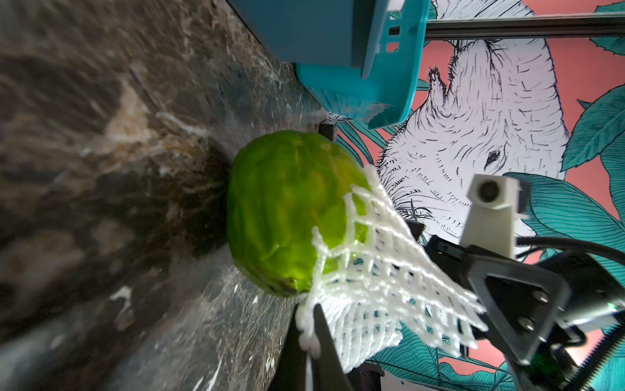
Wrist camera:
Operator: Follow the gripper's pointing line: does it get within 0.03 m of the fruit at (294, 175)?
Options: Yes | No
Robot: No
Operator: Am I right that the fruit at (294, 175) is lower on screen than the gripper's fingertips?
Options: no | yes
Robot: no
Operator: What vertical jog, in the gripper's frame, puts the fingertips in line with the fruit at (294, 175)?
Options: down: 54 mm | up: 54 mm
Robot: up: 54 mm
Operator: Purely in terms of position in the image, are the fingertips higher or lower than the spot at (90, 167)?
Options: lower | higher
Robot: lower
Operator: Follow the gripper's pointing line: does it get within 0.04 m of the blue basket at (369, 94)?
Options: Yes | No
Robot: No
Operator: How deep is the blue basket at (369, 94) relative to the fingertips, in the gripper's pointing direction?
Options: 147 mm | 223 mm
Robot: 147 mm
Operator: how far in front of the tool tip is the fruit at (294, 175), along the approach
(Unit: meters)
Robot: 0.015 m
